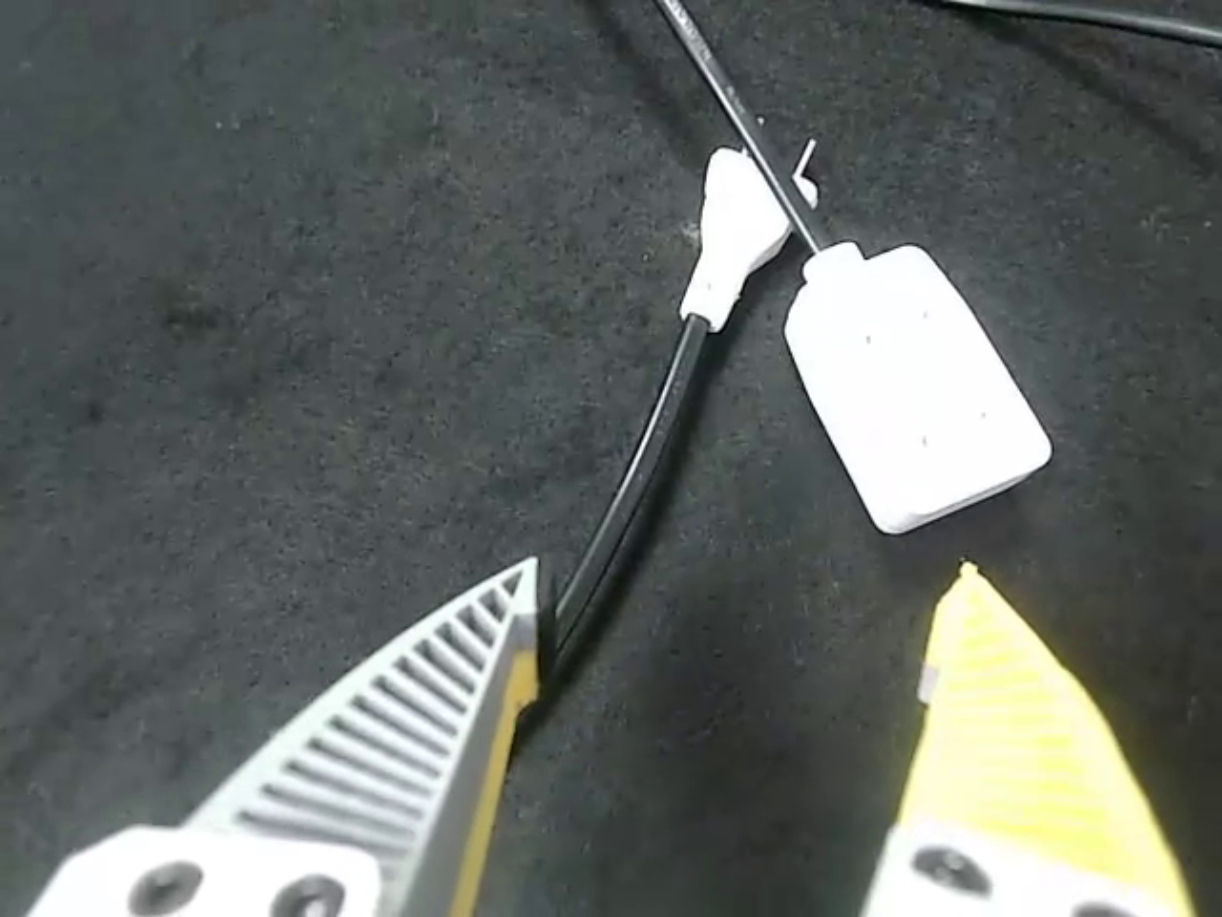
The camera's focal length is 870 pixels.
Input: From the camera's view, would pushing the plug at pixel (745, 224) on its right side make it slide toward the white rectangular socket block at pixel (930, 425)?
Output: no
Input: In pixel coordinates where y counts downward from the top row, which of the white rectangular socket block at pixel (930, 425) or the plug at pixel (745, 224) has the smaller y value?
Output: the plug
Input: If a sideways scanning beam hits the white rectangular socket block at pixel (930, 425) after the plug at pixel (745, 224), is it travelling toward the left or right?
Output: right
